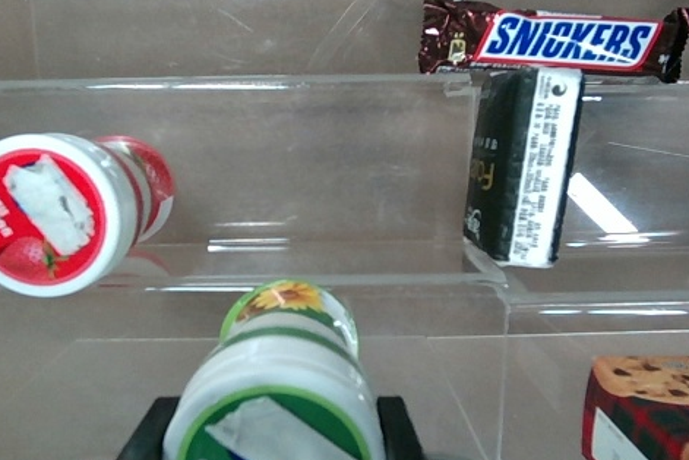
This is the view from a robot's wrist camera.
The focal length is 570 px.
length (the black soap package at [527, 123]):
7.4 cm
